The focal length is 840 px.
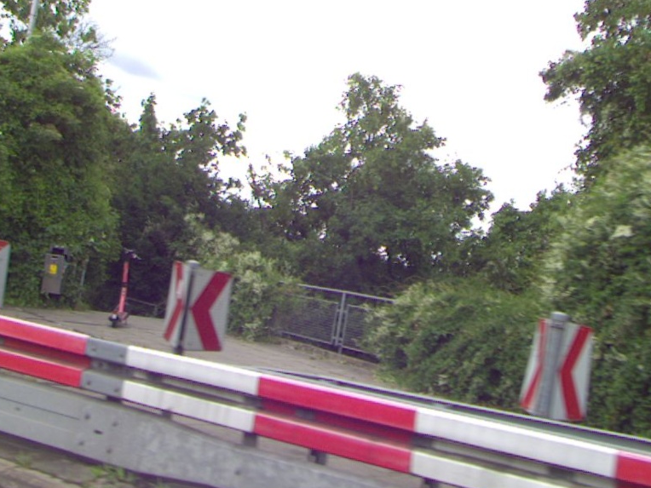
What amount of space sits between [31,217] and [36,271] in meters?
1.31

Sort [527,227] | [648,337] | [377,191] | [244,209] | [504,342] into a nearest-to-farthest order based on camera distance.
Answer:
[648,337], [504,342], [244,209], [377,191], [527,227]

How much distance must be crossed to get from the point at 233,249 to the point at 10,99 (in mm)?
6171

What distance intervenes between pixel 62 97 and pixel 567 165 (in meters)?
18.3

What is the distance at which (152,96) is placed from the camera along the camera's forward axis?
81.4 feet

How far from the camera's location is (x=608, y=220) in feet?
29.9

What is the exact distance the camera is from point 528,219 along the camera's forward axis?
36.2 meters

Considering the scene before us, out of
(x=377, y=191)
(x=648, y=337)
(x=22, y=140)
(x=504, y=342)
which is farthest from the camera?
(x=377, y=191)

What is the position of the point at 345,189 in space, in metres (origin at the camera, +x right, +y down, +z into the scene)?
(0.61, -1.65, 26.74)

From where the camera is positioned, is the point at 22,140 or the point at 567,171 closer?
the point at 22,140

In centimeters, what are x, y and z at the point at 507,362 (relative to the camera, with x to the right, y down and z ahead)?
(231, 146, 1075)

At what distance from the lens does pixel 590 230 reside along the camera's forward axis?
9.31 m

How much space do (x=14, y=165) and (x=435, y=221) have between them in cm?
1277

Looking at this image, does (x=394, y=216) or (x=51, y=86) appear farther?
(x=394, y=216)

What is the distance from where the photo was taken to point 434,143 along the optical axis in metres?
27.7

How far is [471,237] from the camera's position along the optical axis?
109 ft

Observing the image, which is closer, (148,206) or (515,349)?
(515,349)

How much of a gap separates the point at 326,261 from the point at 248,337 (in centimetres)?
930

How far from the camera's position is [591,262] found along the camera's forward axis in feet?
30.3

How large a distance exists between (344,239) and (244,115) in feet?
14.7

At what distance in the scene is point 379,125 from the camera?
26094mm

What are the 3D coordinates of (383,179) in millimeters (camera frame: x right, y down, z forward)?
(1642, -1790, 24512)

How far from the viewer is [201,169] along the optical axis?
21.3 m
